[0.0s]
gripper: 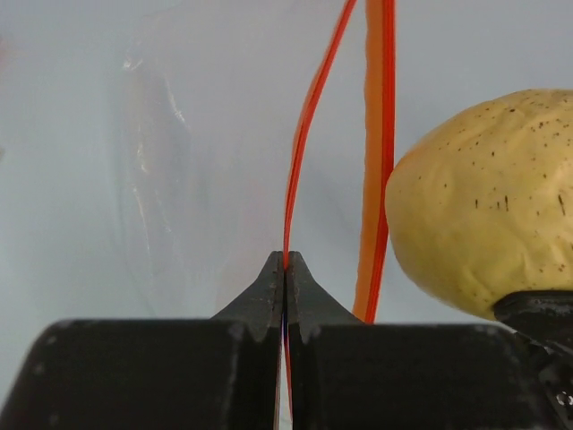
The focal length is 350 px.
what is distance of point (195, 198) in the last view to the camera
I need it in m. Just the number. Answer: 0.377
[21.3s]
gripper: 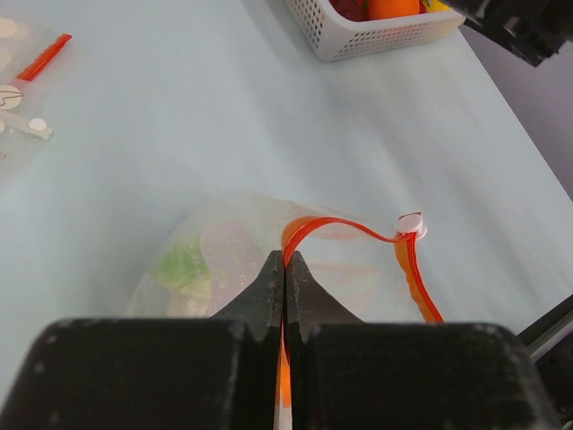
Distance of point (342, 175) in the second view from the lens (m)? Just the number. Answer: 0.475
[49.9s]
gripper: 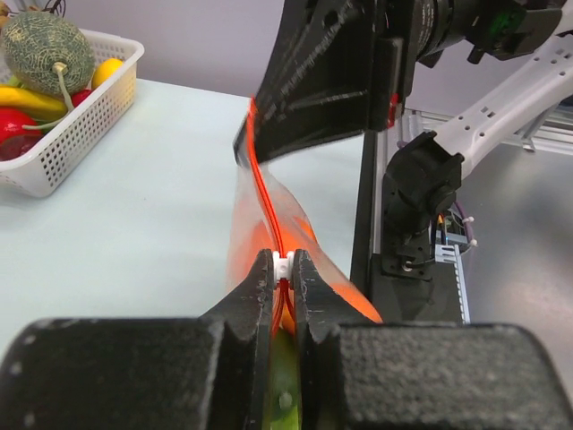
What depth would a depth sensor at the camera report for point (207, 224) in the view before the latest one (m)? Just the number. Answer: 0.395
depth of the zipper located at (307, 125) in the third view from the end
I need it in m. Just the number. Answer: 0.397
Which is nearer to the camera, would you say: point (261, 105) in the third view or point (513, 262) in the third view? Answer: point (261, 105) in the third view
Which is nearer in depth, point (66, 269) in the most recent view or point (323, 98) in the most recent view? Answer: point (323, 98) in the most recent view
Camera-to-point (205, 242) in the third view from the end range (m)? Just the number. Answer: 0.371
